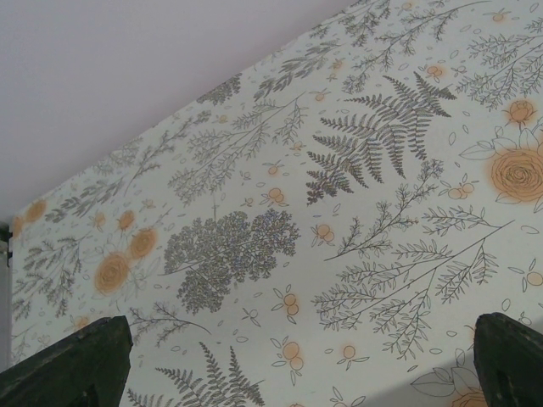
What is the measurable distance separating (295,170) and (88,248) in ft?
0.758

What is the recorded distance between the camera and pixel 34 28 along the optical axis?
1.101 feet

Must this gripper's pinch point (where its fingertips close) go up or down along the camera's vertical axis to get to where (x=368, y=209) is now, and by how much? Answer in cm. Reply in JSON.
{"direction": "up", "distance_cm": 3.0}

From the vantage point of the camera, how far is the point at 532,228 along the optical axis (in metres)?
0.240

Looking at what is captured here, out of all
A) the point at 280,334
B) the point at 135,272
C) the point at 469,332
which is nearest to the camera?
the point at 469,332

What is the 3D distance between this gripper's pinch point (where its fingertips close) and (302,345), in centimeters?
18.6

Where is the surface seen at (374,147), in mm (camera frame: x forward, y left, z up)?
(312, -89, 48)

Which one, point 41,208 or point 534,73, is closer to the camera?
point 534,73

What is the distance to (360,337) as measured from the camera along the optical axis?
0.254 meters

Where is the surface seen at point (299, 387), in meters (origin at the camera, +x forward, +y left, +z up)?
(0.255, -0.020, -0.129)

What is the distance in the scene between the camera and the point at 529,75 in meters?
0.286

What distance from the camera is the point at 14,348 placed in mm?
369

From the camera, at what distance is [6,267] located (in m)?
0.469

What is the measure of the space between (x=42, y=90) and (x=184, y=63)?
5.62 inches

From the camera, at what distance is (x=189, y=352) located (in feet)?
0.980

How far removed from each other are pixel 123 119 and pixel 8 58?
11.8cm

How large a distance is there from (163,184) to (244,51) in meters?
0.177

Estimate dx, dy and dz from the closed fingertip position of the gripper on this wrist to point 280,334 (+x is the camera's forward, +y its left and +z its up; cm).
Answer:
(18.1, 0.0, -6.4)

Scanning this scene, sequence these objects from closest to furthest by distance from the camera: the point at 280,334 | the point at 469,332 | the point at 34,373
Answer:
1. the point at 34,373
2. the point at 469,332
3. the point at 280,334

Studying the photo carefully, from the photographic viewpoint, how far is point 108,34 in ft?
1.183

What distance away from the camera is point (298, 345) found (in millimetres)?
268

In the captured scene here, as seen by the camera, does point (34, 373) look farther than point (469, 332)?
No

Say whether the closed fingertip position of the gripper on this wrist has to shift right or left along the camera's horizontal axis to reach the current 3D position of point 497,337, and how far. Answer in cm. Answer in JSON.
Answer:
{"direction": "right", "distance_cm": 4.5}

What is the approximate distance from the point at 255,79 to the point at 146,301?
25.3 cm

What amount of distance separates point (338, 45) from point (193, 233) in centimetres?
24.3

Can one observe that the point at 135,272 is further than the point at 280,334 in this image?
Yes

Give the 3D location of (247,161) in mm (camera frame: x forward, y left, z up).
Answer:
(359, 23, 41)
